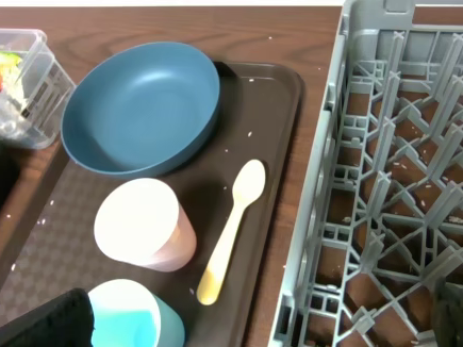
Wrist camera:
### In a horizontally flipped print of this photo, which half, right or left, should you tell a friend to check for the small light blue cup at 138,333?
right

### Which half of the picture would contain the small light blue cup at 138,333, right or left, after a flip that keeps the top and bottom edges where they are?
right

